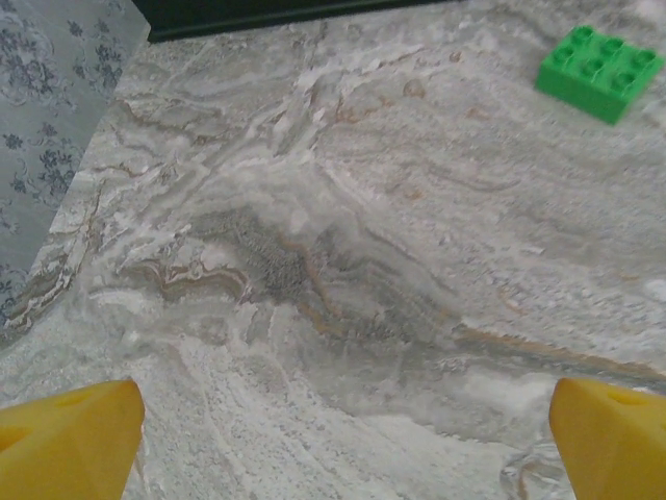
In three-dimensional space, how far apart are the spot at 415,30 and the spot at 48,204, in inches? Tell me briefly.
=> The spot at 415,30 and the spot at 48,204 sit about 12 in from each other.
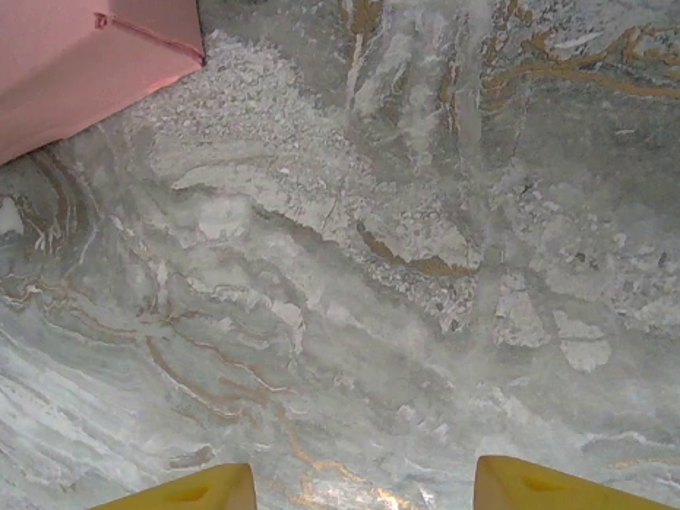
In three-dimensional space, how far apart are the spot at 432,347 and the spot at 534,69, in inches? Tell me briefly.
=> The spot at 432,347 and the spot at 534,69 sit about 3 in from each other.
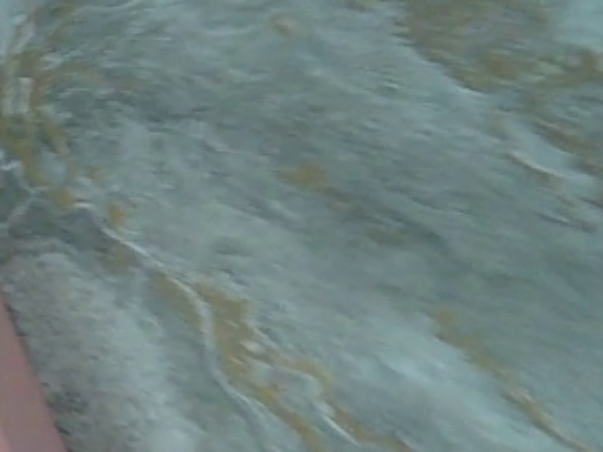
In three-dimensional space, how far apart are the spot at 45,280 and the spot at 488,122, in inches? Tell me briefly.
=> The spot at 45,280 and the spot at 488,122 sit about 5 in from each other.
